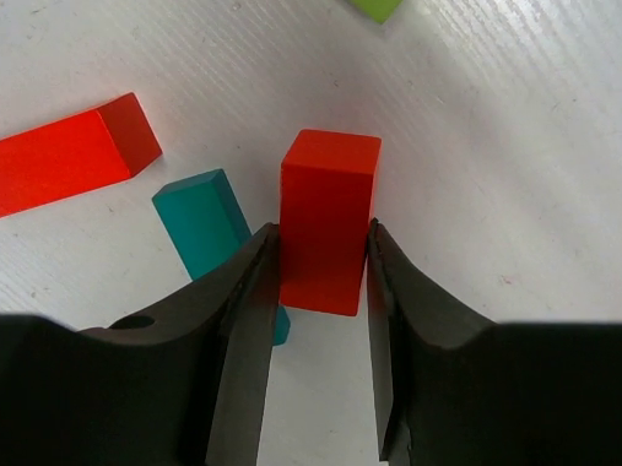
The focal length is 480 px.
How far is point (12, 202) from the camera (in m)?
0.166
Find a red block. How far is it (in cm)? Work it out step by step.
Position in the image: (95, 148)
Edges: (36, 129), (60, 198)
Apparent size = √((60 - 36)² + (198 - 129)²) = 73 px
Real size ≈ 2.4 cm
Distance from the camera = focal length · real size / apparent size = 480 · 2.4 / 73 = 15.8 cm
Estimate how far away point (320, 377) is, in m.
0.217
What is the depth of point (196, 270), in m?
0.185
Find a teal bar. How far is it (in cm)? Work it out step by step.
Position in the image: (199, 210)
Edges: (171, 237), (237, 204)
Apparent size = √((237 - 171)² + (237 - 204)²) = 74 px
Real size ≈ 2.8 cm
Distance from the camera = focal length · real size / apparent size = 480 · 2.8 / 74 = 18.2 cm
